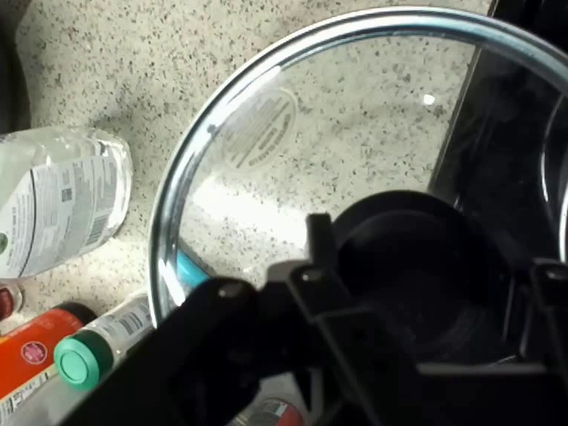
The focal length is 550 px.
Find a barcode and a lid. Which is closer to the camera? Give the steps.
Barcode: at (103, 219), depth: about 45.8 cm
Lid: at (83, 351), depth: about 38.8 cm
Comparison: 38.8 < 45.8
Answer: lid
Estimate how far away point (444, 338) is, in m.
0.16
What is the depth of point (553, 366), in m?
0.10
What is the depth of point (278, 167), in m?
0.43
